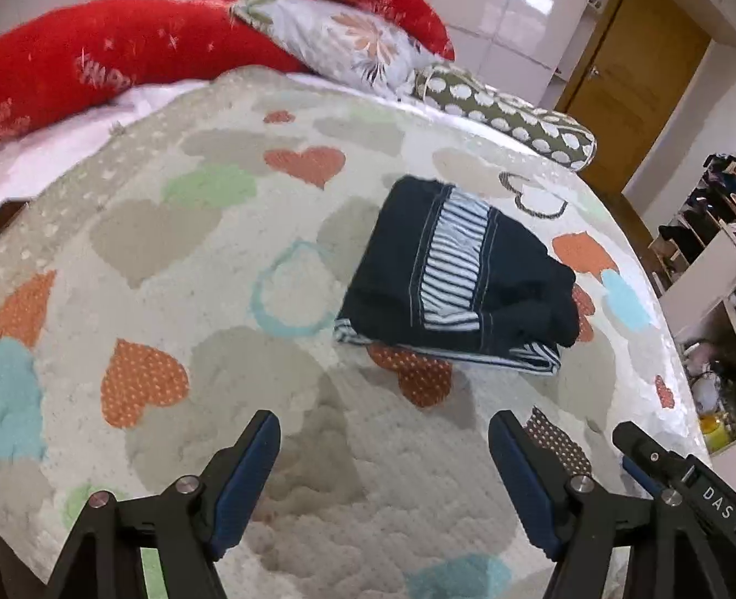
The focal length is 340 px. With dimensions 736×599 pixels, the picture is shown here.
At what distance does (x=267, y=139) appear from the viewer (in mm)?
368

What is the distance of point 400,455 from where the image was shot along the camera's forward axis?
16.8 cm

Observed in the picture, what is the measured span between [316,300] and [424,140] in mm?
348

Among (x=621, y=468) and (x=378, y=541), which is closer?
(x=378, y=541)

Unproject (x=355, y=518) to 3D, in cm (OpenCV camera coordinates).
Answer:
(-0.7, 10.7, 14.1)

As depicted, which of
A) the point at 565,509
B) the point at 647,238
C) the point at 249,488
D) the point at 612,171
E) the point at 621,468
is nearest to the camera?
the point at 565,509

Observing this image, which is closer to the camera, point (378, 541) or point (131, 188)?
point (378, 541)

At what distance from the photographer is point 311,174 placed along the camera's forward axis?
0.329 meters

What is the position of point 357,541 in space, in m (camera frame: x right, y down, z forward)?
(-0.007, 0.117, 0.133)

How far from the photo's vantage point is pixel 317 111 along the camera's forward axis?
43.3 centimetres

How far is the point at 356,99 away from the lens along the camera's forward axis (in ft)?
1.716

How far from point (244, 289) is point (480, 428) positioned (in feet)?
0.582

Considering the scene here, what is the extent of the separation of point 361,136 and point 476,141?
246 mm

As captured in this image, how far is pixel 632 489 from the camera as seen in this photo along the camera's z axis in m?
0.169

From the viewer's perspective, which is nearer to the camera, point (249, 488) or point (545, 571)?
point (249, 488)

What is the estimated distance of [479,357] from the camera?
0.208m

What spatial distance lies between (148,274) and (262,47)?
23.02 inches

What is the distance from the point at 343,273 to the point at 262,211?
9.7cm

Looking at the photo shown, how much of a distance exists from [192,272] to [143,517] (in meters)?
0.188

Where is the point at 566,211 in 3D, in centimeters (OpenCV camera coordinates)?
(28.7, -13.5, 42.1)

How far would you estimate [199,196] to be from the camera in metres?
0.273

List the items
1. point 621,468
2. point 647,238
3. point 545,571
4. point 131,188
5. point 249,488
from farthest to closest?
point 647,238 → point 131,188 → point 621,468 → point 545,571 → point 249,488

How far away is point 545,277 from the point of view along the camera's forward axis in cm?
22.0
